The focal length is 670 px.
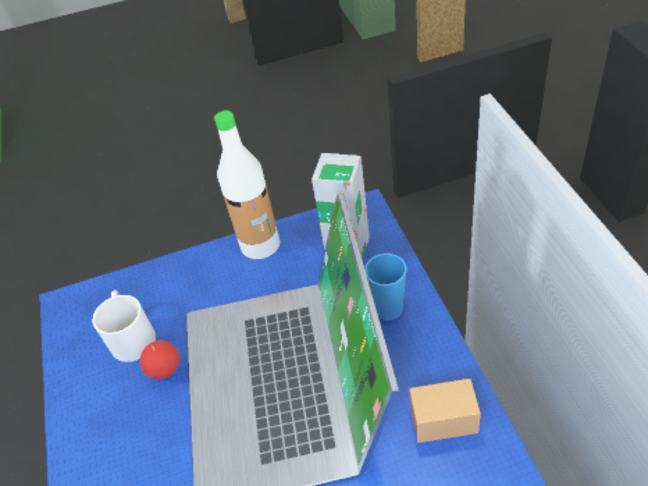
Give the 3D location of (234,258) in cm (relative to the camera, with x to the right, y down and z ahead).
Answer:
(-16.9, 2.9, 127.4)

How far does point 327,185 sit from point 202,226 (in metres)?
1.52

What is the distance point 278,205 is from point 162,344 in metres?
1.51

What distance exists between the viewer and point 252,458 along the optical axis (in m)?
0.99

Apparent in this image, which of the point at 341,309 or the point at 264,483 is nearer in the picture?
the point at 264,483

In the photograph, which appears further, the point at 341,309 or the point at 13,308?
the point at 13,308

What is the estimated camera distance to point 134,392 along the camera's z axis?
110.4 cm

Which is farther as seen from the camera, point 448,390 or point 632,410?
point 632,410

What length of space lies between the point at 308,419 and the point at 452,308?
1.22 m

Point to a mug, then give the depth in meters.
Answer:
[118, 319], 1.172 meters

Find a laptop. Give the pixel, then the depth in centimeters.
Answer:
(288, 383), 106.3 centimeters

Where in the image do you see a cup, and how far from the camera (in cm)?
[387,294], 107.0 cm

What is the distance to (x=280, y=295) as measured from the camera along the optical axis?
118.4cm

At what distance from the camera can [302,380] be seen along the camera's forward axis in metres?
1.06

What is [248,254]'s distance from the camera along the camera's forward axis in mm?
1262

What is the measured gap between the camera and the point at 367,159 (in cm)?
268.4

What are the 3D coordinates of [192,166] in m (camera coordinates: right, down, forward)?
(-0.538, -0.314, 2.783)

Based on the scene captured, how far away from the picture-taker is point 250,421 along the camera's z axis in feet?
3.37

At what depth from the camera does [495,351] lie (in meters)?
1.67

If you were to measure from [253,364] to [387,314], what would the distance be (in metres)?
0.23
